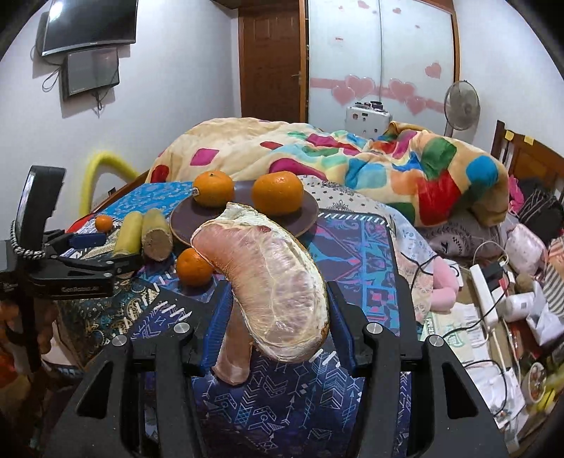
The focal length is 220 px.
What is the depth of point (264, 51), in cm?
200.0
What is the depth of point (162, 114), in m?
1.421
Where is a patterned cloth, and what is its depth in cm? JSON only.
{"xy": [282, 405], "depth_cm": 11.1}
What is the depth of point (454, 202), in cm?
41.2
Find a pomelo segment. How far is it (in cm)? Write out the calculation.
Pixel: (274, 281)
Endpoints: (236, 301), (309, 255)
Apparent size = sqrt((309 - 236)^2 + (301 - 255)^2) = 86 px
Real size: about 4.8 cm
Depth = focal length * real size / apparent size = 220 * 4.8 / 86 = 12.3 cm
